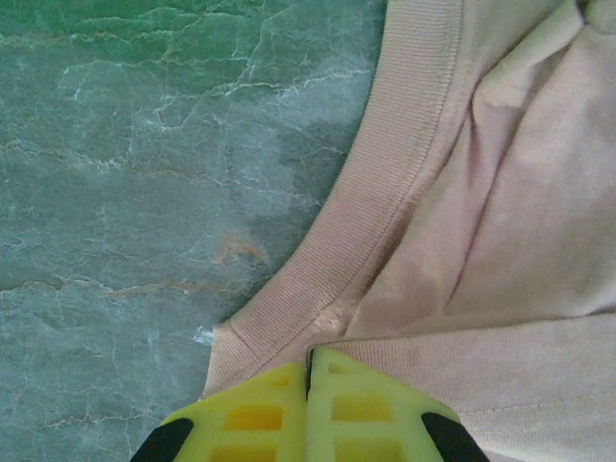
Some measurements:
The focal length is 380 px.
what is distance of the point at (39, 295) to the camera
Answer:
14.4 cm
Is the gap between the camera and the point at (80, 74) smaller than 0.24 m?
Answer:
Yes
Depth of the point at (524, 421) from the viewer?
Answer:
12.2 cm
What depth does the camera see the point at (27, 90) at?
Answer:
12.9 cm
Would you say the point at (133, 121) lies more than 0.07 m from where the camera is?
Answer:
Yes
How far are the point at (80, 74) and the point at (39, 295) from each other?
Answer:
8.4 cm
